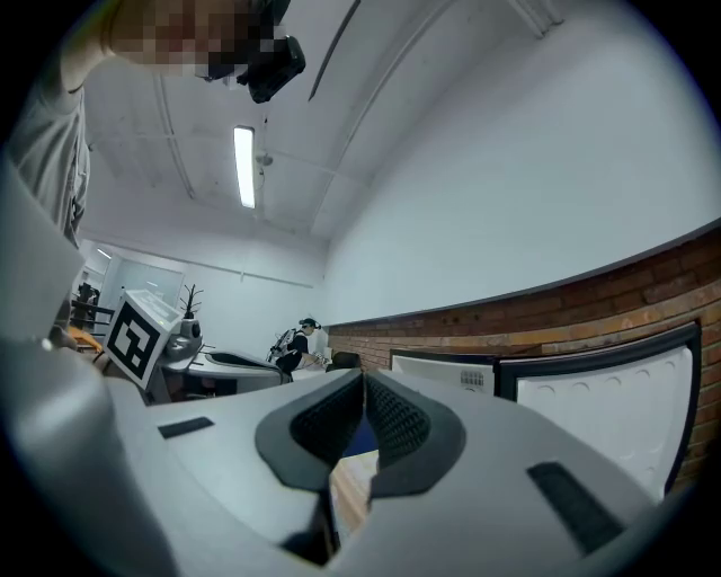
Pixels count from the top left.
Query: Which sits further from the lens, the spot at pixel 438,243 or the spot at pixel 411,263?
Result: spot at pixel 411,263
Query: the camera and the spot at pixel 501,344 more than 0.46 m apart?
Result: Yes.
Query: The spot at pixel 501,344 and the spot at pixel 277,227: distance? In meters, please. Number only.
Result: 3.62
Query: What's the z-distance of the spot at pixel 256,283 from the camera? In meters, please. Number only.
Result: 2.68
